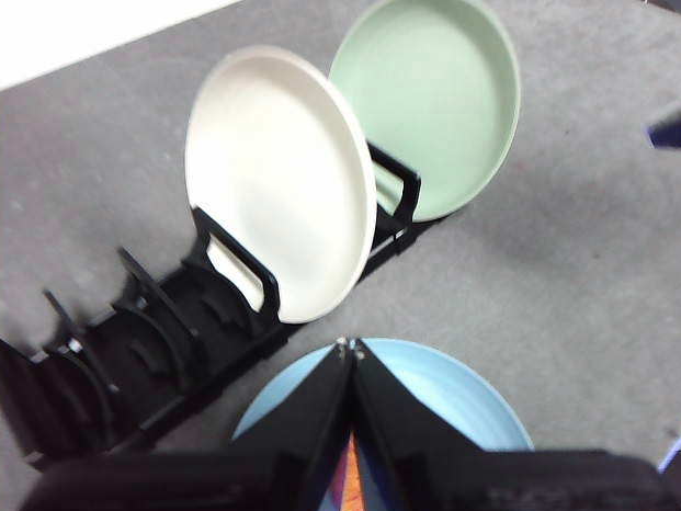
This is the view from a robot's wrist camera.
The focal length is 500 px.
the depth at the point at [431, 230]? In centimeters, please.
The point at [431, 230] sits about 48.2 cm away.
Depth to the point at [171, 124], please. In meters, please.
The depth is 0.610 m.
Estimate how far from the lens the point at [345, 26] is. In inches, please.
About 28.9 in.
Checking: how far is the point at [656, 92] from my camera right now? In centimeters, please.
Its depth is about 61.3 cm.
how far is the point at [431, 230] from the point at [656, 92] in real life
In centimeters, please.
roughly 37.6 cm
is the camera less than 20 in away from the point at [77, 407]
yep
